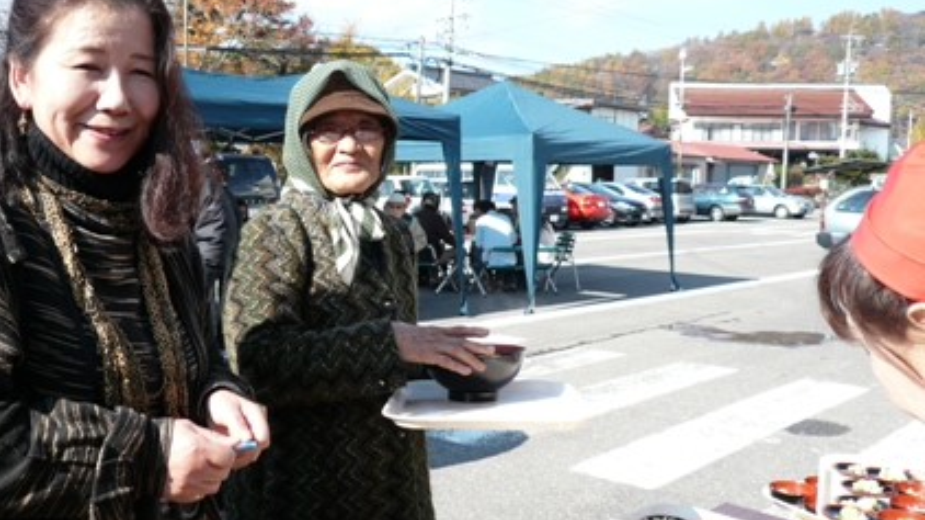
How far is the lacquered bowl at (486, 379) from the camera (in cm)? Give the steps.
Endpoints: (434, 379), (524, 348)
Real span ≈ 14.7 cm
Span in the image = √((524 − 434)² + (379 − 348)²) = 95 px
Focal length ≈ 920 px
Distance = focal length × real span / span in the image = 920 × 14.7 / 95 = 142.4 cm
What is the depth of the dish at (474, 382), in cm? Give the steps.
Endpoints: (434, 379), (524, 347)
Real span ≈ 14.8 cm
Span in the image = √((524 − 434)² + (379 − 347)²) = 96 px
Distance = focal length × real span / span in the image = 920 × 14.8 / 96 = 141.8 cm
